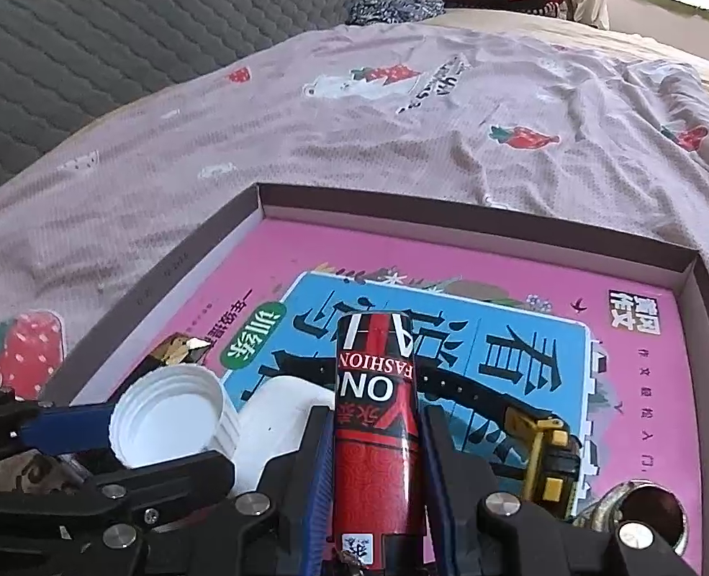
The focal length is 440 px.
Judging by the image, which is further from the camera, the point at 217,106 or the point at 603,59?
the point at 603,59

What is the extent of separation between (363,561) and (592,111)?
532 mm

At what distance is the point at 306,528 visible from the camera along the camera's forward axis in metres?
0.073

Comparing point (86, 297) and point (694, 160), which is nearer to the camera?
point (86, 297)

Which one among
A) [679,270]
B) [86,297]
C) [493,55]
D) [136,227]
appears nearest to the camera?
[679,270]

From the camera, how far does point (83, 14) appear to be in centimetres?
53.2

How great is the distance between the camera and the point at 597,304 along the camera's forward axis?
21.9cm

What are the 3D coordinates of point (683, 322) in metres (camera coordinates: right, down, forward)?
(0.186, 0.018, 0.200)

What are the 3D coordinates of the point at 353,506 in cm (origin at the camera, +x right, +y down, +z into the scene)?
(-0.1, 5.3, 9.8)

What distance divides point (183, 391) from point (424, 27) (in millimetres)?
978

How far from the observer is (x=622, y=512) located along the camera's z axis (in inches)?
4.07

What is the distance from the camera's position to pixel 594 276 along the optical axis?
0.236m

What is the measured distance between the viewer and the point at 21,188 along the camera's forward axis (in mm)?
421

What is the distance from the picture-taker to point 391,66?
631 millimetres

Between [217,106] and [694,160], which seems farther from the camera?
[217,106]

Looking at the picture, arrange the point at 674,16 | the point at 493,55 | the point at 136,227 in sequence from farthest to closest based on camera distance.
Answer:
the point at 674,16 → the point at 493,55 → the point at 136,227

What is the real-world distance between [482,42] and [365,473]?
841 millimetres

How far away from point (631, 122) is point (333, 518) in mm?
558

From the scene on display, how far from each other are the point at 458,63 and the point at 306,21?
2.066ft

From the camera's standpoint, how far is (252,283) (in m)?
0.265

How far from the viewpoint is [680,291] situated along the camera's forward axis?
0.214m

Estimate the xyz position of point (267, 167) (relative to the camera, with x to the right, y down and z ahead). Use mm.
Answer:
(-81, -112, 394)

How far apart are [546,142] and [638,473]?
34.6cm
